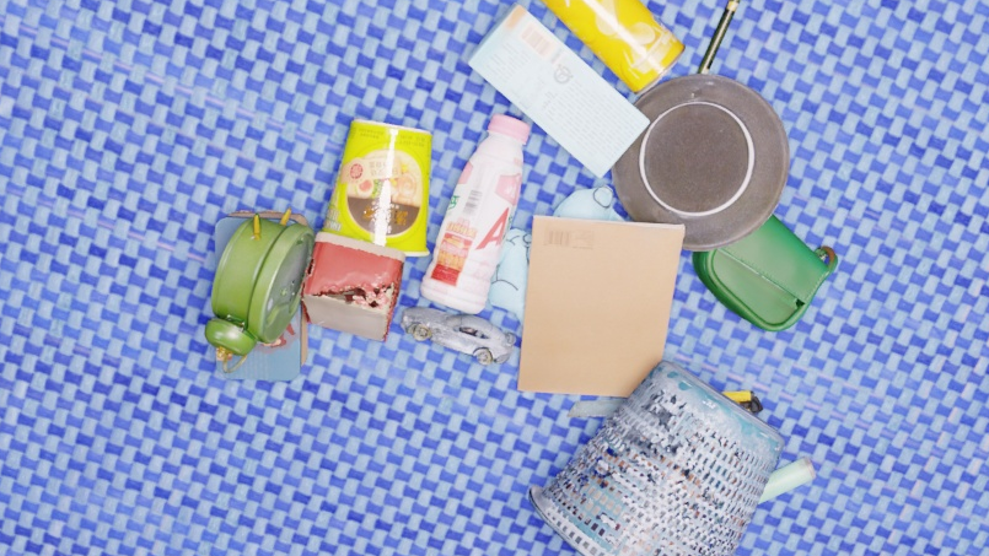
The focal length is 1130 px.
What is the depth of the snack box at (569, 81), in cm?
108.7
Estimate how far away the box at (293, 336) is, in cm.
114.1
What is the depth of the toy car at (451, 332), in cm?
116.6
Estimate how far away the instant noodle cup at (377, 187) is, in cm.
110.6
